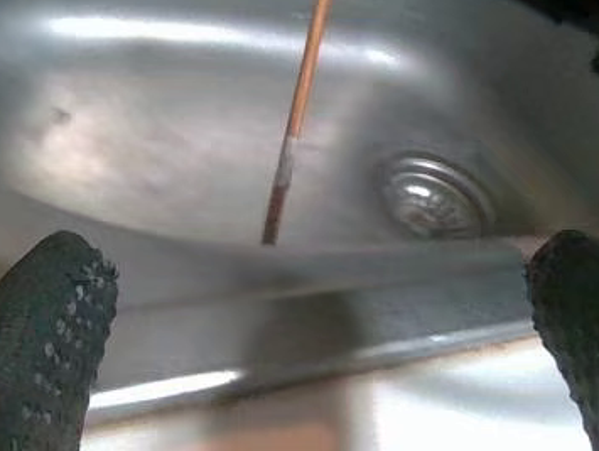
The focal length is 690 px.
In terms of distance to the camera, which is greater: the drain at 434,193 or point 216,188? drain at 434,193
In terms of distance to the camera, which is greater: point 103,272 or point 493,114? point 493,114
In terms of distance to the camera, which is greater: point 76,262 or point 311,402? point 311,402
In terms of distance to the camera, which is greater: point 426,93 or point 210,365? point 426,93
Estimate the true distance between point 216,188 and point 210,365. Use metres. 0.305
